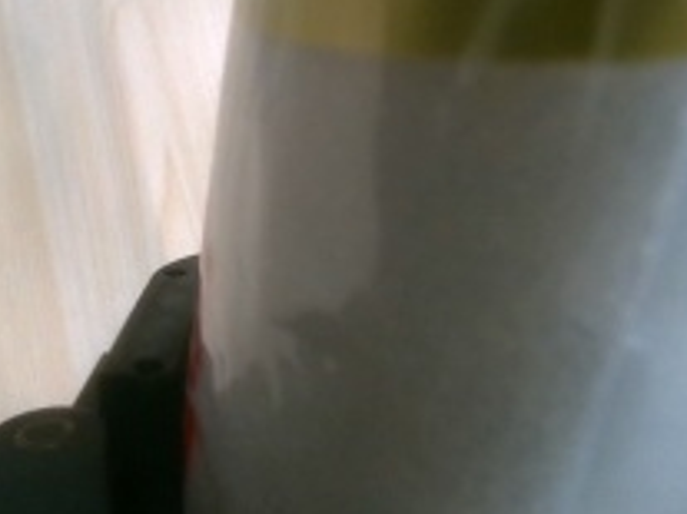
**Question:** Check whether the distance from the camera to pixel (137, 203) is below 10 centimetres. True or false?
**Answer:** false

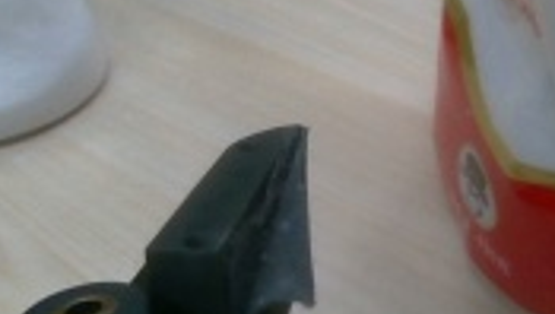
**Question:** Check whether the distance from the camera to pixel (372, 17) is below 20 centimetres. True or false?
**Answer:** false

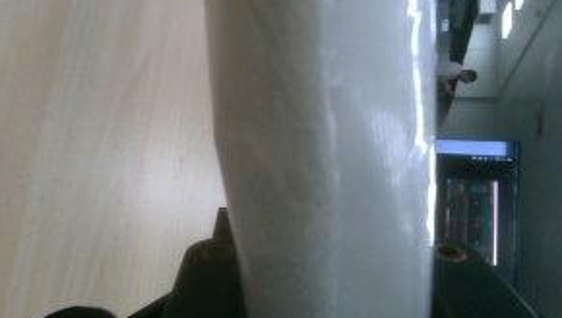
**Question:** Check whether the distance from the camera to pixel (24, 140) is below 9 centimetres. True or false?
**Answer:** false

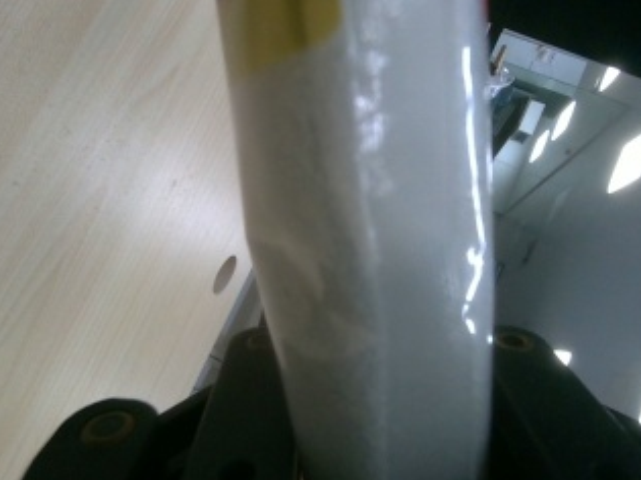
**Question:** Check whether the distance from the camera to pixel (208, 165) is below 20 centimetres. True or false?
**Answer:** false

